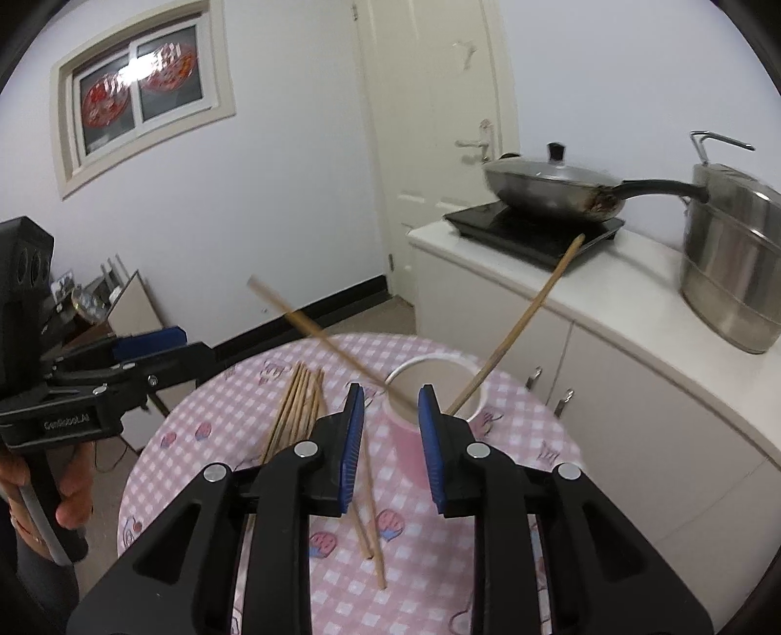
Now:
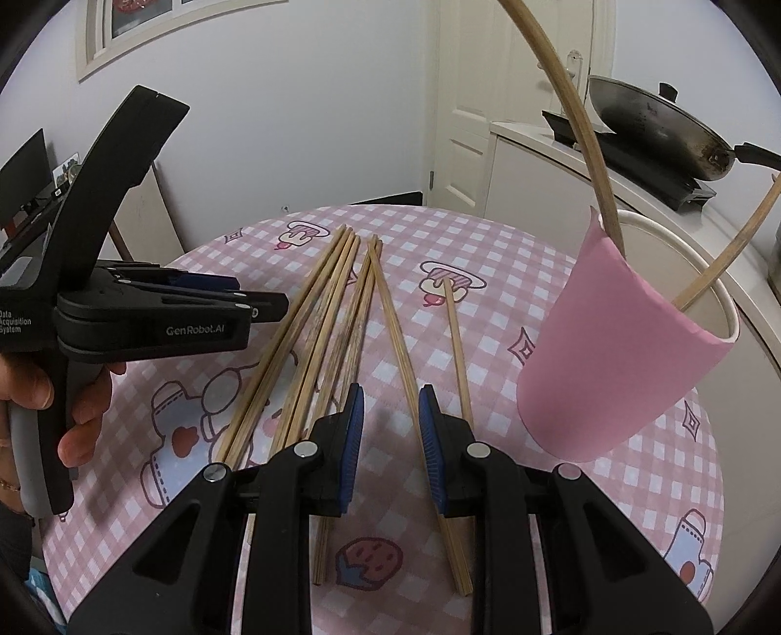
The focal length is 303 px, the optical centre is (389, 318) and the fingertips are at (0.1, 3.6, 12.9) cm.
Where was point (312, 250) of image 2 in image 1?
[281, 383]
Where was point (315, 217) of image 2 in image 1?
[281, 354]
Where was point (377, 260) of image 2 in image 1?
[319, 387]
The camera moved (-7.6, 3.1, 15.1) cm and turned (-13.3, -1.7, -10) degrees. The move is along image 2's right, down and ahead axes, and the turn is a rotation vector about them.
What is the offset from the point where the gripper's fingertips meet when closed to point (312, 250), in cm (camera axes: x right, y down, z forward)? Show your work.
Match in image 1: (281, 383)
Lens distortion: too large to triangulate
Depth ≈ 25.9 cm
Right of the camera ≈ -6.8 cm
Down from the camera ≈ -6.0 cm
Offset = (right, down, depth) - fingertips = (-6.8, -6.0, 25.9) - (0.1, 3.6, 12.9) = (-6.9, -9.6, 13.0) cm
Is that point where the fingertips would close? no
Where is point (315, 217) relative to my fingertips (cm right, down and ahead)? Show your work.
Match in image 1: (281, 354)
Lens distortion: too large to triangulate
Depth ≈ 30.3 cm
Right of the camera ≈ -7.9 cm
Down from the camera ≈ -10.8 cm
Offset = (right, down, depth) - fingertips = (-7.9, -10.8, 30.3) - (0.1, 3.6, 12.9) = (-8.0, -14.4, 17.4) cm
Is that point where the fingertips would close? no
